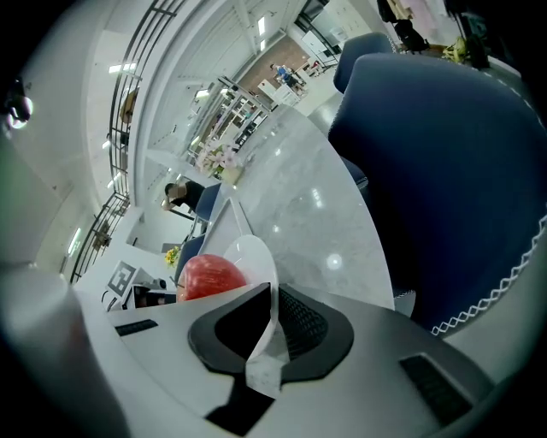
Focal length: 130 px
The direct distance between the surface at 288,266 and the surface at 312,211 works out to 8.7 centimeters.
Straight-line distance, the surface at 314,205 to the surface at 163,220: 587.8 centimeters.
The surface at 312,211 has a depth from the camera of 18.6 centimeters.
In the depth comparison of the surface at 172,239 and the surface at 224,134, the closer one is the surface at 224,134.
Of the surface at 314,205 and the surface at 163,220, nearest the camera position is the surface at 314,205.
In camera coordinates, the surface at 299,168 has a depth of 24.9 centimeters.
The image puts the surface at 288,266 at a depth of 18.0 centimeters.
